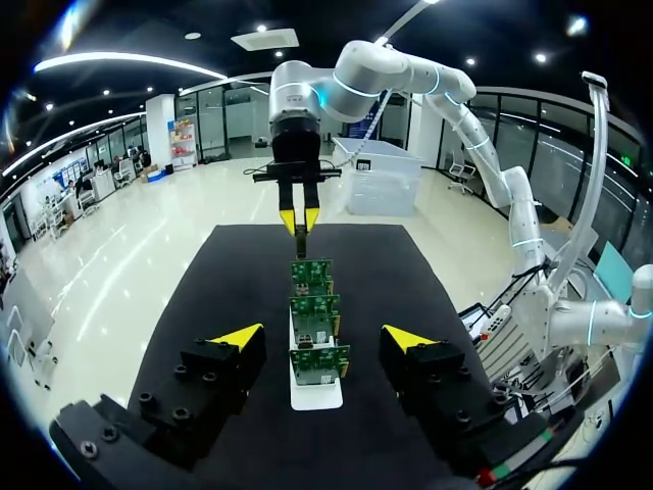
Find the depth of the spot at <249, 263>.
about 0.551 metres
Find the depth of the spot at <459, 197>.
about 3.908 metres
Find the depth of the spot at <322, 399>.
about 0.275 metres
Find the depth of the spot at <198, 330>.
about 0.359 metres
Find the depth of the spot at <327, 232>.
about 0.716 metres
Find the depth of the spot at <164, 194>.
about 3.199 metres
